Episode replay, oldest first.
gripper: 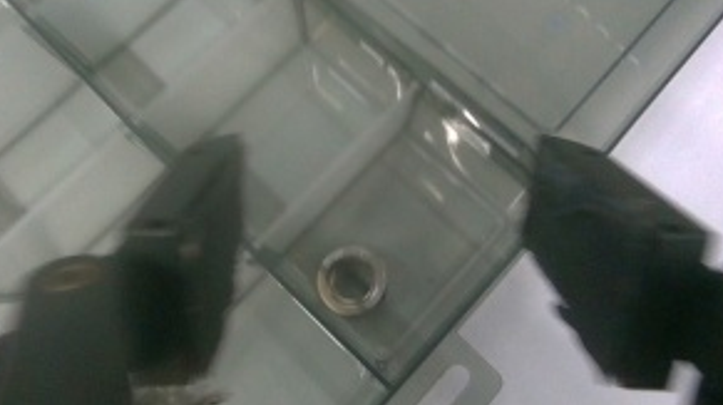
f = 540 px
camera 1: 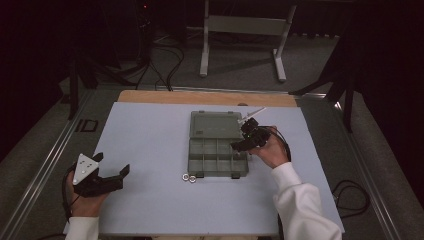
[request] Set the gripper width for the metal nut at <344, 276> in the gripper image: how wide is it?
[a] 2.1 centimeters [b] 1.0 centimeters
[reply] a
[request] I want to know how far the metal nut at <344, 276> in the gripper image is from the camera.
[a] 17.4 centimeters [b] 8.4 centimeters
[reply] a
